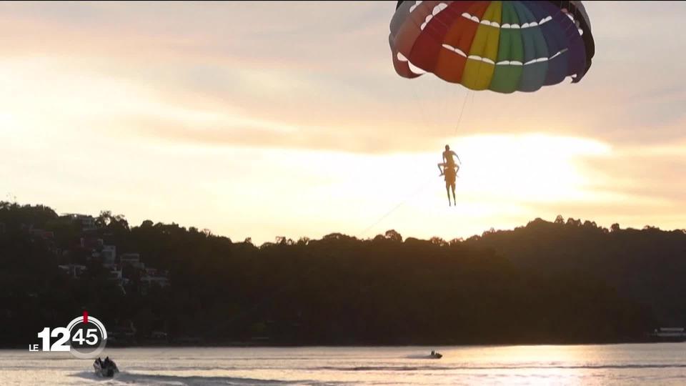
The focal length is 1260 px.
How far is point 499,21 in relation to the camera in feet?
105

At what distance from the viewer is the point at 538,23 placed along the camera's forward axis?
32.0 meters

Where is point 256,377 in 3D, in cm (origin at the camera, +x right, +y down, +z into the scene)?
(-457, 976, 6706)

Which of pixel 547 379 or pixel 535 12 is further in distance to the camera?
pixel 547 379

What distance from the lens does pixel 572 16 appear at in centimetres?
3139

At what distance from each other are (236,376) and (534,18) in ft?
129

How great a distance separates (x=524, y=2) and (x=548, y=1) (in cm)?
71

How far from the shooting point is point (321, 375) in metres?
68.9

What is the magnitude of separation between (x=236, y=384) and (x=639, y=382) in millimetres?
21565

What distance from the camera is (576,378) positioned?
7069 cm

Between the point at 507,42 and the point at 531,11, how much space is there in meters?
1.00

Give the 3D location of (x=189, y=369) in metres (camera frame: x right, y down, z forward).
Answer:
(-9.00, 10.39, 74.25)

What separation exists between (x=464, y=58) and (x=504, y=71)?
3.53ft

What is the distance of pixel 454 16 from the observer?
32.3 metres

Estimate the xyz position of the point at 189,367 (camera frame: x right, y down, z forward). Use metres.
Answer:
(-9.48, 10.76, 78.19)

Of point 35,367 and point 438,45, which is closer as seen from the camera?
point 438,45

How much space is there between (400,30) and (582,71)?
474 cm

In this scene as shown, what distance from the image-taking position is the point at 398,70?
33188 mm

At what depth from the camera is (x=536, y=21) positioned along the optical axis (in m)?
32.0

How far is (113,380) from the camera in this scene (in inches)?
2537

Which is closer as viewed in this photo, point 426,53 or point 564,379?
point 426,53
